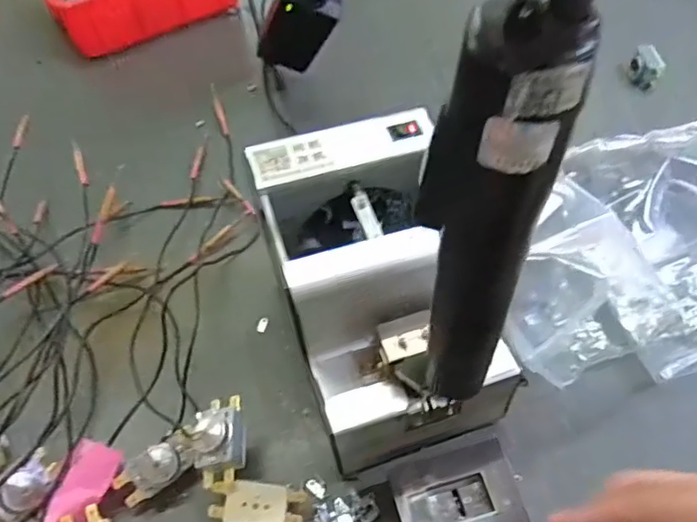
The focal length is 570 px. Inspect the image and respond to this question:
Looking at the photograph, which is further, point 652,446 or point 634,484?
point 652,446

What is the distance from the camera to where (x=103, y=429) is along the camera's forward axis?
0.421 meters

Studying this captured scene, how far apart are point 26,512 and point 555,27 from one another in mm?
406

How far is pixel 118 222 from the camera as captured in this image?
0.548 metres

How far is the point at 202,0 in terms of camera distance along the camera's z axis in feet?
2.296

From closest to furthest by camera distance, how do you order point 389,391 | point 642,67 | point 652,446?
point 389,391 → point 652,446 → point 642,67

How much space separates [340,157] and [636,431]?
0.967 feet

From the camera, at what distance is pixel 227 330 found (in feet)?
1.670

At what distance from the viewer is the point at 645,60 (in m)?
0.599

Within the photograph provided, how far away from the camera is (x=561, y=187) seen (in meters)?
0.450

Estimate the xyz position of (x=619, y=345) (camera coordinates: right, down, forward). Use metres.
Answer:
(0.212, 0.067, 0.425)

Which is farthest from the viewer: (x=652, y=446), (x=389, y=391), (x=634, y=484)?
(x=652, y=446)

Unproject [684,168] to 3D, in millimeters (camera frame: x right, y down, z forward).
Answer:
(292, -78, 487)

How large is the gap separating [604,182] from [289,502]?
0.372m

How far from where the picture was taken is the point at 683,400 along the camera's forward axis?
409 millimetres

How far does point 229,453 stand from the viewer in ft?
1.176

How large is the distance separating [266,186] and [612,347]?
0.284 m

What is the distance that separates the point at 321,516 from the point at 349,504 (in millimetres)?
21

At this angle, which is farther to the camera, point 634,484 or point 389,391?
point 389,391

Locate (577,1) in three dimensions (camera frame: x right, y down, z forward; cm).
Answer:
(6.1, -6.7, 15.6)

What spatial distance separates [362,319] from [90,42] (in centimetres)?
48.9

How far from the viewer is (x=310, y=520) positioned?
0.369 metres
